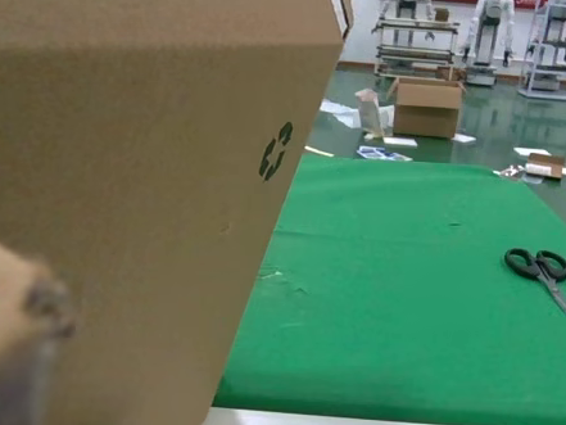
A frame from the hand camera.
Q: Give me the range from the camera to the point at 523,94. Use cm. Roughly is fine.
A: It's about 525cm away.
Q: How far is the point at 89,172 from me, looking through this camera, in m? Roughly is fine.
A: Maybe 0.12m.
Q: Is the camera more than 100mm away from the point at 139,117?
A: Yes
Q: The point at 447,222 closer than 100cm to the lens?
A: Yes
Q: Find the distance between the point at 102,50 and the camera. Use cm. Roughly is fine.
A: Roughly 11cm.
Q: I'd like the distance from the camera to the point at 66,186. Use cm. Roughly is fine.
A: 11cm from the camera.
